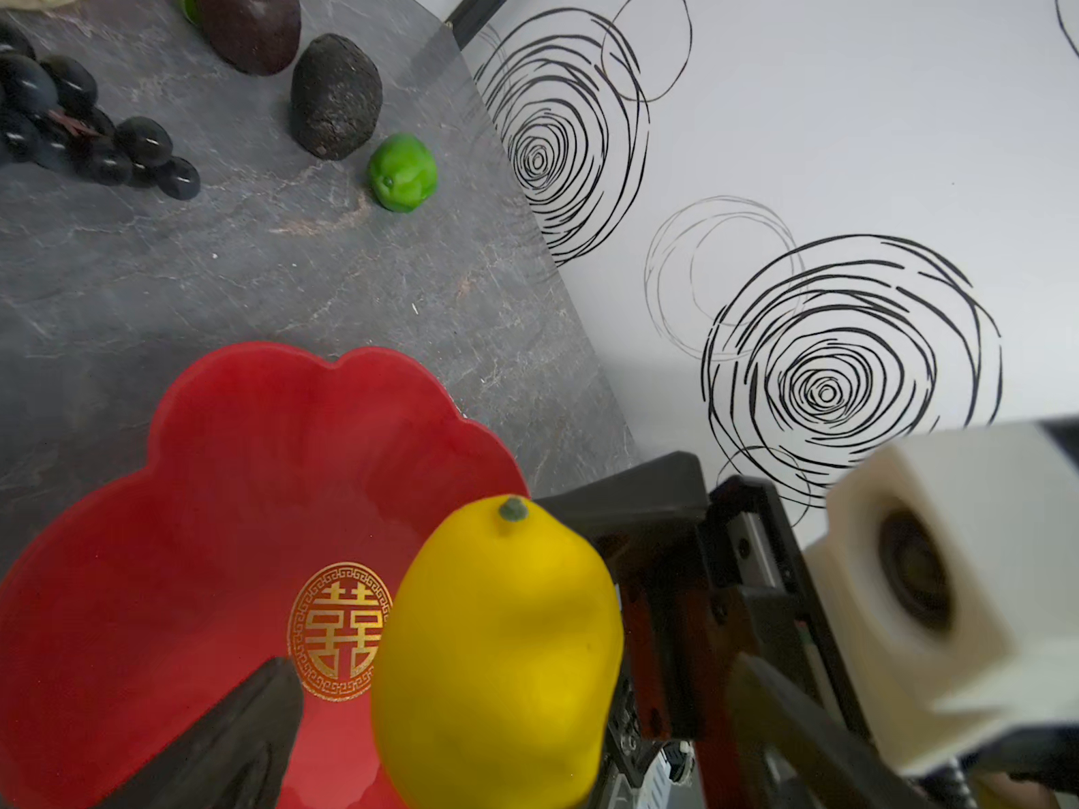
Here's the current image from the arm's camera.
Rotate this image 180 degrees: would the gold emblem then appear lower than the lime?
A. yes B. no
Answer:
B
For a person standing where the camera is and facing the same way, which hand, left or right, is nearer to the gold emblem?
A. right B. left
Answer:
B
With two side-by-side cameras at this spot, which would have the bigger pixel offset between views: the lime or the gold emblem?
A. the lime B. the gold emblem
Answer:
B
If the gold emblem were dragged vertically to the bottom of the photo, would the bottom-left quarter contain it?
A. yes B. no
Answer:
A
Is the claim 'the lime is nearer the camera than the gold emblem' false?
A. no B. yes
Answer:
B
